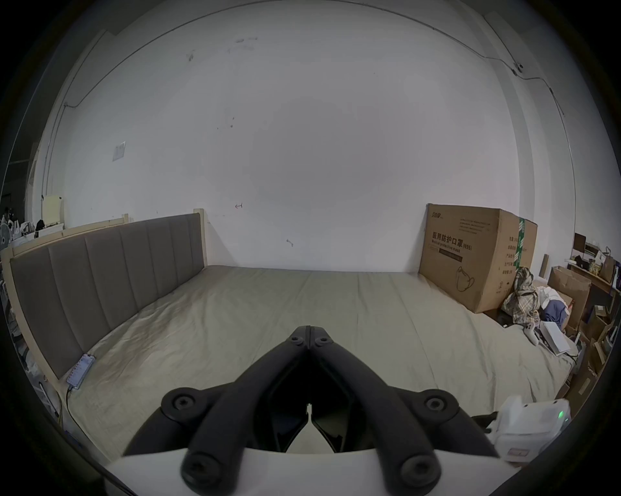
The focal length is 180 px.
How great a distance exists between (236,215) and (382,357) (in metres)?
1.07

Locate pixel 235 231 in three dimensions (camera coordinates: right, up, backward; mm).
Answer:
(-483, 113, -1114)

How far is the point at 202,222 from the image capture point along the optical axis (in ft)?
3.52

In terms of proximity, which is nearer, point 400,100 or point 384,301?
point 384,301

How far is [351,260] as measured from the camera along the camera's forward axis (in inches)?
45.95

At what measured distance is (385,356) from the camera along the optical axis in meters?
0.44

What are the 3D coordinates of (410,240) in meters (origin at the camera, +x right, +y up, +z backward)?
(0.682, 0.059, -1.143)

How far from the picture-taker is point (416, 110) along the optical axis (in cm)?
91.5

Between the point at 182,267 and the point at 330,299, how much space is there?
79.4 centimetres

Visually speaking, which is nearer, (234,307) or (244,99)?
(234,307)

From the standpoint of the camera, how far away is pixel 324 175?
3.429 feet

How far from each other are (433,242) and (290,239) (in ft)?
3.05

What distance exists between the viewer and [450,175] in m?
1.03

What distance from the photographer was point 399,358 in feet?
1.40

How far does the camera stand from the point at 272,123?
0.96 metres

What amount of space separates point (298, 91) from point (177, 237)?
1147 millimetres

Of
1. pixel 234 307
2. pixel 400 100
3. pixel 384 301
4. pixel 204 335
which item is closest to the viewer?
pixel 204 335

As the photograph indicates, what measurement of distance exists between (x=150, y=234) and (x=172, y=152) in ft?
2.65

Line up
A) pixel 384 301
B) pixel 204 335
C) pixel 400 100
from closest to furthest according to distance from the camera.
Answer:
pixel 204 335 < pixel 384 301 < pixel 400 100

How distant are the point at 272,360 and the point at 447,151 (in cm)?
157.2

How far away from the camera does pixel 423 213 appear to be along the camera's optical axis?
1101 millimetres

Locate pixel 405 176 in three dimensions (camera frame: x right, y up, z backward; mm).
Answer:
(621, 476, -1041)

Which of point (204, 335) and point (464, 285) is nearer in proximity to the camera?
point (204, 335)
